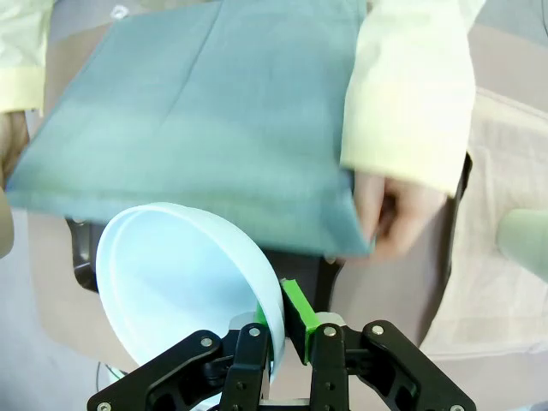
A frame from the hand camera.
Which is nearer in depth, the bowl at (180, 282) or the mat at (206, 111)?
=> The bowl.
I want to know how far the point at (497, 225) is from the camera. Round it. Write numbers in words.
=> Thirteen inches.
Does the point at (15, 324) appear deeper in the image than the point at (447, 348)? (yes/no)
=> Yes.
